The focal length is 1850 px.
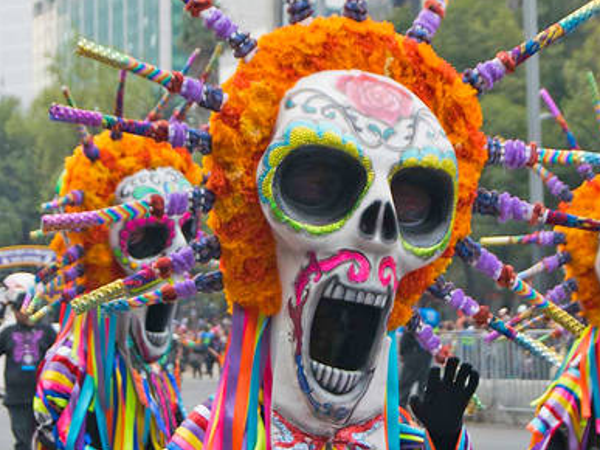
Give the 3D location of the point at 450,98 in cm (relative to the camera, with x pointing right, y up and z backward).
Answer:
(38, 32, -466)

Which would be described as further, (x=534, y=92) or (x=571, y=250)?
(x=534, y=92)

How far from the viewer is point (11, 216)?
77995 mm

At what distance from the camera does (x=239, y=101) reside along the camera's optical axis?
4.54 meters

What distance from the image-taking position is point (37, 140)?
74.7 metres

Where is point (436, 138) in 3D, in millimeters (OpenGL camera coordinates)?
(331, 209, -4497)

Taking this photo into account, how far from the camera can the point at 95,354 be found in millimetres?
7411

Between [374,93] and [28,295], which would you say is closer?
[374,93]

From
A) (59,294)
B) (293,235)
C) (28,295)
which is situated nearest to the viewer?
(293,235)

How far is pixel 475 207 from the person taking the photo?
15.5 ft

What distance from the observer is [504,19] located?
2011 inches

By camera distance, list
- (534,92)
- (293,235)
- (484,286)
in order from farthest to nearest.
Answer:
1. (484,286)
2. (534,92)
3. (293,235)

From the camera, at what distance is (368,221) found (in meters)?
4.37

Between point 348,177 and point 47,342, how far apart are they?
10.1 m

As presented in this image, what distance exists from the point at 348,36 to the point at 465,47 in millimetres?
44584

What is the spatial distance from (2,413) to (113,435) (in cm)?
2026

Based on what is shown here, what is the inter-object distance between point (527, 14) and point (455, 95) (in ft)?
54.8

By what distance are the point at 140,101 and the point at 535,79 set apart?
1747 inches

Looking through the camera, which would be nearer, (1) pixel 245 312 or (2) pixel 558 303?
(1) pixel 245 312

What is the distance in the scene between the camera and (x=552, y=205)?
2316 cm

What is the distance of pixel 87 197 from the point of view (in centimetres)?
761

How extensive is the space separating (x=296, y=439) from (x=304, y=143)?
0.73m

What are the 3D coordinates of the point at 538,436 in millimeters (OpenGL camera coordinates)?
(957, -848, -7418)
